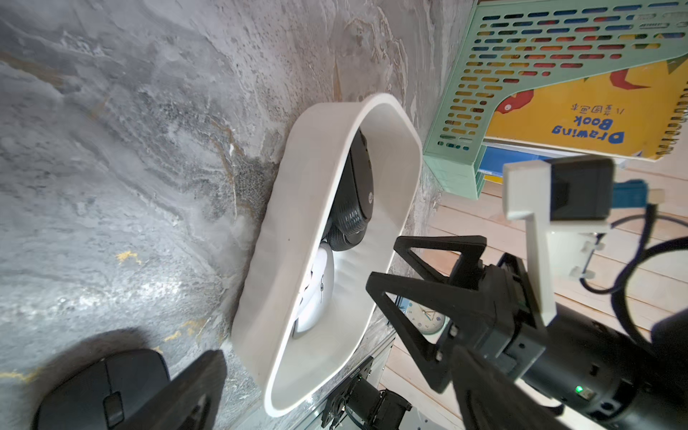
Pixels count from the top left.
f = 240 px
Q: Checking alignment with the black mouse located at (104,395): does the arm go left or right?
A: left
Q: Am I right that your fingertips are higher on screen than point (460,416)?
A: yes
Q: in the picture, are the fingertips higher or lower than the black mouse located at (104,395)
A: higher
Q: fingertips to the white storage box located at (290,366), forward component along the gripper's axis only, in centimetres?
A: 8.4
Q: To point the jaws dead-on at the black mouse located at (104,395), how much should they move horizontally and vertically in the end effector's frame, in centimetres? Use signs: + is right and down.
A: -12.2, 4.5
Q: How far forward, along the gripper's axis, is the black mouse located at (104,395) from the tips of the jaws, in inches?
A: 0.4
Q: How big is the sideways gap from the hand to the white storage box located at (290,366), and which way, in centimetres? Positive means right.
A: -4.5
